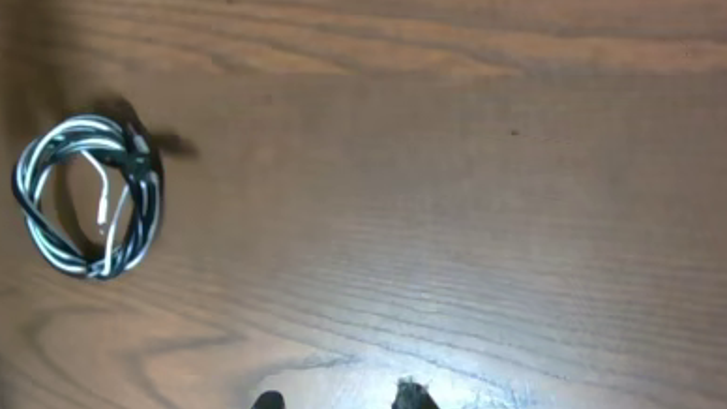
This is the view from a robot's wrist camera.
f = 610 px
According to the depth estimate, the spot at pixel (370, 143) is 0.378 m from the camera.
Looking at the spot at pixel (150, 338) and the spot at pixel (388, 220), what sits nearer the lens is the spot at pixel (388, 220).
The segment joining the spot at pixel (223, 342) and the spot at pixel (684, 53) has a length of 0.325 m.
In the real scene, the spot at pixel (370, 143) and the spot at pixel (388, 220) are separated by 0.049 m, point to point.
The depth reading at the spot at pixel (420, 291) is 0.366 m.
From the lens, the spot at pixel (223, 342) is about 0.414 m away.
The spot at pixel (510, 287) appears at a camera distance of 0.349 m.
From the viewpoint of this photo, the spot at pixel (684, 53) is 0.321 m away.
